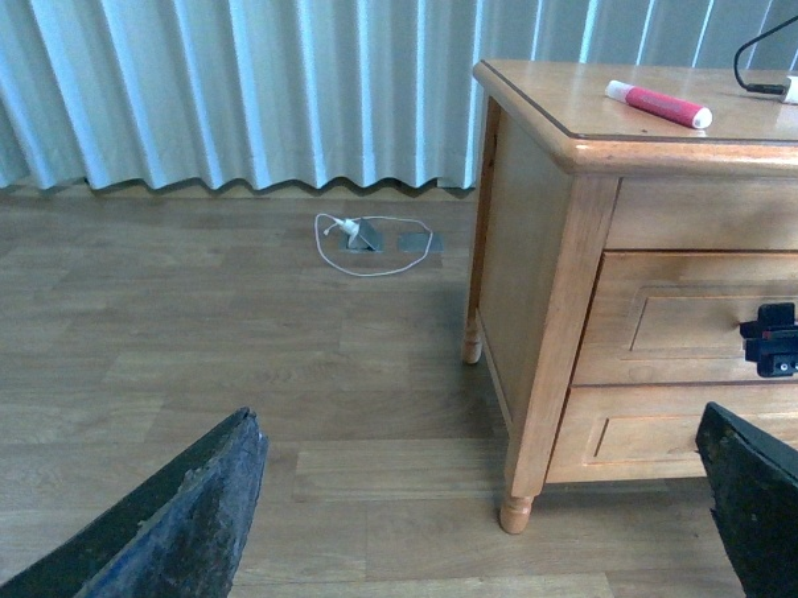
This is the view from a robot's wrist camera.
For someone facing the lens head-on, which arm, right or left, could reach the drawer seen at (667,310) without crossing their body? left
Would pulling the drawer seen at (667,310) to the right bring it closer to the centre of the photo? no
